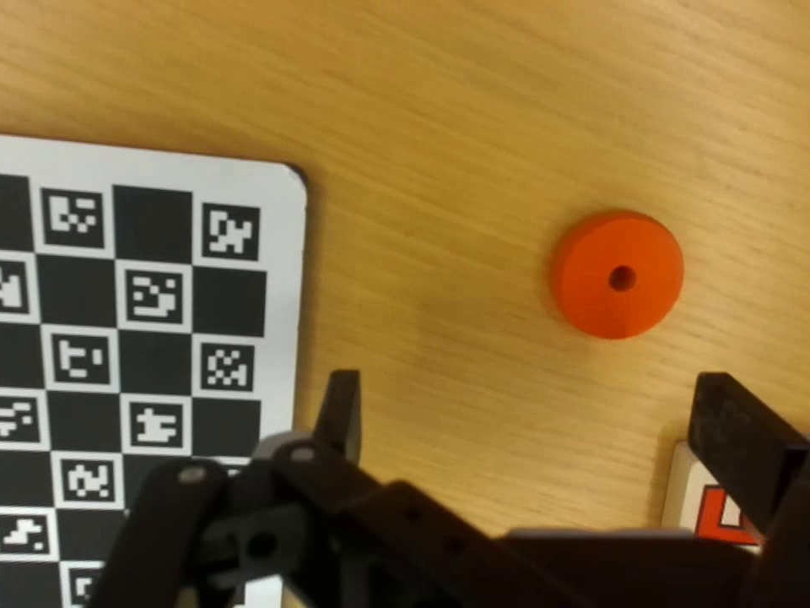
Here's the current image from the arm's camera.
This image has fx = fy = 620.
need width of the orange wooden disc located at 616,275 About 0.04 m
